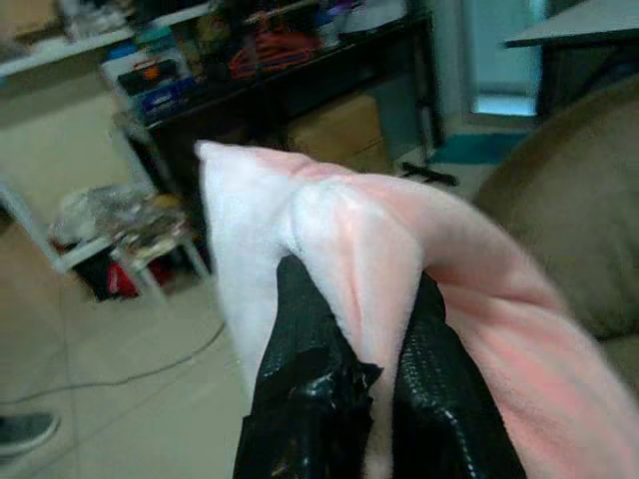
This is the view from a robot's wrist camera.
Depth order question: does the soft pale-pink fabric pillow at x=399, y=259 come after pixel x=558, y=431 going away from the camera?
no
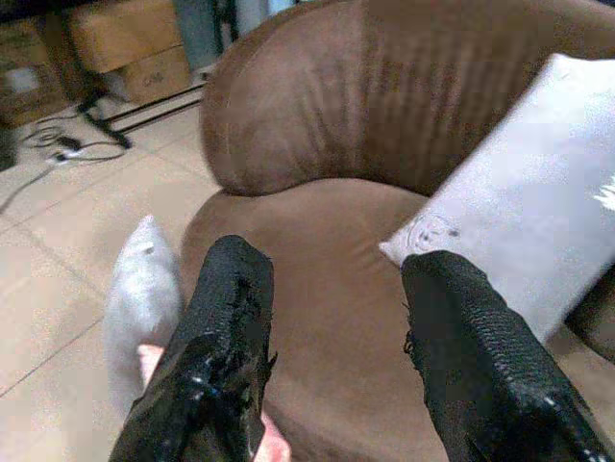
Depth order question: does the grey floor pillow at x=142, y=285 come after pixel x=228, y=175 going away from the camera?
no
